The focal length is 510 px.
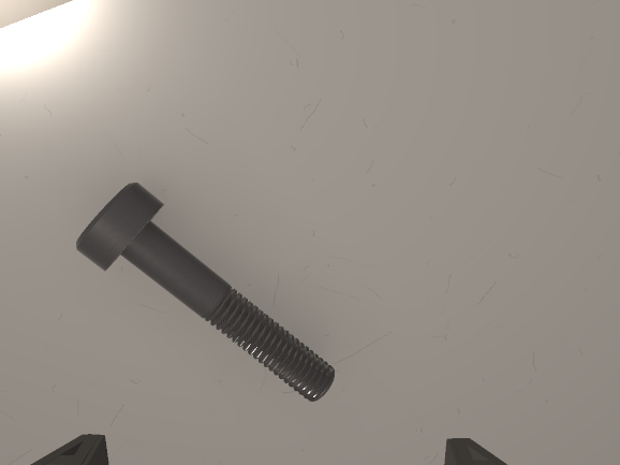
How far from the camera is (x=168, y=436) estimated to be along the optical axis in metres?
0.222

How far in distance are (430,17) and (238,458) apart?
0.194m

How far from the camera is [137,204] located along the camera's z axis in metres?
0.168

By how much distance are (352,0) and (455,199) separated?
8.1 cm

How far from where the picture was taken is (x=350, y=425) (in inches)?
8.80

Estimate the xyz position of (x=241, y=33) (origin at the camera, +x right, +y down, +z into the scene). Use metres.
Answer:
(-0.023, -0.068, 0.175)

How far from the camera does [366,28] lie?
0.576 feet

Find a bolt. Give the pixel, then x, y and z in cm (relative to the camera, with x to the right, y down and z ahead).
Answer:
(198, 288), at (-3.8, 1.9, 17.8)

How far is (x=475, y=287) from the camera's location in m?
0.206

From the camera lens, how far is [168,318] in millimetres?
205

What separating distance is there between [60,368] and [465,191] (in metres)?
0.177

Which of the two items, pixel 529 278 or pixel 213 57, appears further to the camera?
pixel 529 278

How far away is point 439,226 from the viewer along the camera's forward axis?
0.198 meters

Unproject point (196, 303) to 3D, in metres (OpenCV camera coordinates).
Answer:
(-0.039, 0.025, 0.179)

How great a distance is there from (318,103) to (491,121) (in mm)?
64

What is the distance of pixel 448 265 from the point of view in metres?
0.203

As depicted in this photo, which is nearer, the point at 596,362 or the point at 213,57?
the point at 213,57
